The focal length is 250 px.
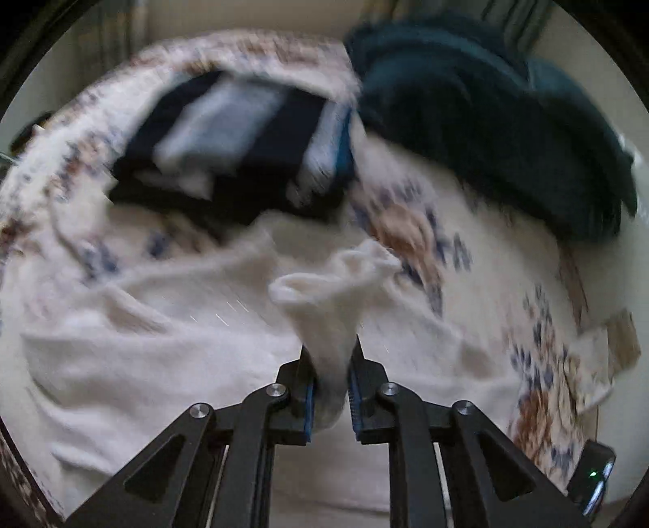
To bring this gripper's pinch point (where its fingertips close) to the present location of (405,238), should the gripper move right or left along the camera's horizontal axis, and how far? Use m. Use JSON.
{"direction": "right", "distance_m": 0.106}

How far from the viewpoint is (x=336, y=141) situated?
27.4 cm

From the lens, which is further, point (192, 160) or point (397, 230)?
point (397, 230)

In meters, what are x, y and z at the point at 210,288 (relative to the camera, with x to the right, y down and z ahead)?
(-0.111, 0.014, 0.218)

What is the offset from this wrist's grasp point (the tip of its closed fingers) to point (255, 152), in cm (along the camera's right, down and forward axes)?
(-7.7, -16.2, 10.3)

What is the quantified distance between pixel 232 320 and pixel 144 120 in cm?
30.0

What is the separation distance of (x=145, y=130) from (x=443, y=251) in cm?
45.3

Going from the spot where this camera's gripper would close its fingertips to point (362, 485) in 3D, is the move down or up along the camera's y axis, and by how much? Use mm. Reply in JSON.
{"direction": "down", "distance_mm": 162}

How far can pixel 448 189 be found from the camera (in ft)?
1.348

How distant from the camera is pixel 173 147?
0.703ft

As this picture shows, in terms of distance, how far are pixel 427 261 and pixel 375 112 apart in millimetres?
279

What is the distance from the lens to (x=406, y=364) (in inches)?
8.65

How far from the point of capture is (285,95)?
295 millimetres

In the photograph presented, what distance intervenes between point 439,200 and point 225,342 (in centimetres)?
38.6

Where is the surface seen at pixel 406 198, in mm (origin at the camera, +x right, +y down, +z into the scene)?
(122, -119, 369)

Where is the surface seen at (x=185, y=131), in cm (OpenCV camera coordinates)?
(-16.8, -16.6, 22.4)

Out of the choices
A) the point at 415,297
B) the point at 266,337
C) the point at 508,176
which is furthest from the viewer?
the point at 508,176

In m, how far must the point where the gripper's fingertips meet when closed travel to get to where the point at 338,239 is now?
0.176

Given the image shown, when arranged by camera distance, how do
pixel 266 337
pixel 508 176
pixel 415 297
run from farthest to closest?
pixel 508 176 > pixel 415 297 > pixel 266 337

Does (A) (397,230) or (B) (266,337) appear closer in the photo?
(B) (266,337)

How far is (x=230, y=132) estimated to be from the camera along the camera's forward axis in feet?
0.776

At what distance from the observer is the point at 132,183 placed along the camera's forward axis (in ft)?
0.771

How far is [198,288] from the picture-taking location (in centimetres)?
21.4

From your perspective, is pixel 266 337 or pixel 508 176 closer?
pixel 266 337

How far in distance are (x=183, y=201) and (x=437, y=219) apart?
36.7 centimetres

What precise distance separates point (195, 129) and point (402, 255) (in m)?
0.304

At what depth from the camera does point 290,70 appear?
0.480 m
